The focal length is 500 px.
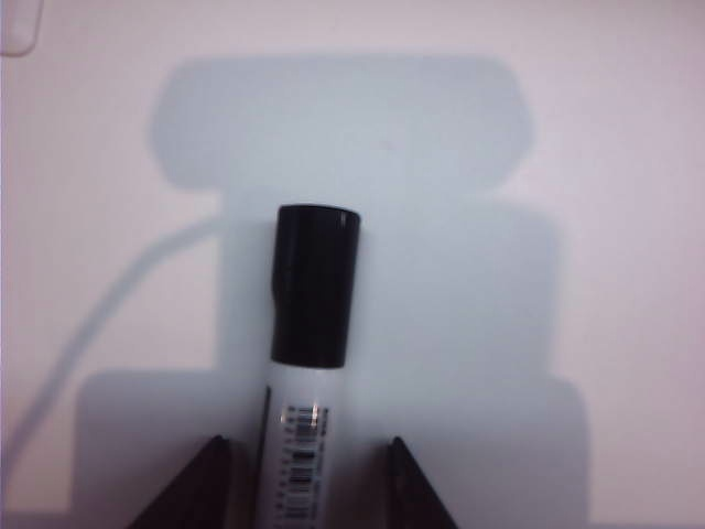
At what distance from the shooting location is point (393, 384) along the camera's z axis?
109mm

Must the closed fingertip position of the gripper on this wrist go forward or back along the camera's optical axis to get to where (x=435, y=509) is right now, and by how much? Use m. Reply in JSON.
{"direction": "back", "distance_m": 0.017}

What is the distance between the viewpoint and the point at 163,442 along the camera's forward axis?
0.358ft

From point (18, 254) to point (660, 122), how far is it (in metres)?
0.146

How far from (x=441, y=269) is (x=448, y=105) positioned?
0.037 m

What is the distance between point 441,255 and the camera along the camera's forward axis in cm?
11.1

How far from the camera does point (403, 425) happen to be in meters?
0.108

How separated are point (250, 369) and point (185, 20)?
3.17 inches

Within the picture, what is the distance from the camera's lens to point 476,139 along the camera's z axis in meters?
0.112

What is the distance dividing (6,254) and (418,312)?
9.3cm

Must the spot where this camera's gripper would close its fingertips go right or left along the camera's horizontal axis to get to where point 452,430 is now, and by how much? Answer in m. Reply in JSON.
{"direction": "right", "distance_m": 0.029}

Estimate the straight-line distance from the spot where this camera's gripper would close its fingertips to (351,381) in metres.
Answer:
0.019

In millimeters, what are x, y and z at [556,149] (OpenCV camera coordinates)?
(44, -25, 112)

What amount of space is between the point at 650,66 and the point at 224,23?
0.317 feet

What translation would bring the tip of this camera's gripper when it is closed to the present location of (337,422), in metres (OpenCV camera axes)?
(0.005, -0.006, 0.001)

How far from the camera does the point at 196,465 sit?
8.6 cm

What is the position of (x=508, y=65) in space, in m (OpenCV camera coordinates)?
(0.034, -0.044, 0.113)

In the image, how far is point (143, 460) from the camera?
10.9cm

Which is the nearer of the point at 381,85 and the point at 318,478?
the point at 318,478

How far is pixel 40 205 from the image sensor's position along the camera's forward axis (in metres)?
0.113

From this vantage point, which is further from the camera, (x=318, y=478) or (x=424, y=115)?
(x=424, y=115)

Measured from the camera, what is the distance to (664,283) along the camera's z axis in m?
0.109

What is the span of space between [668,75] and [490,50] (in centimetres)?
4.0

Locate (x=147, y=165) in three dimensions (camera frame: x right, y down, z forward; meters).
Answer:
(-0.048, -0.022, 0.113)
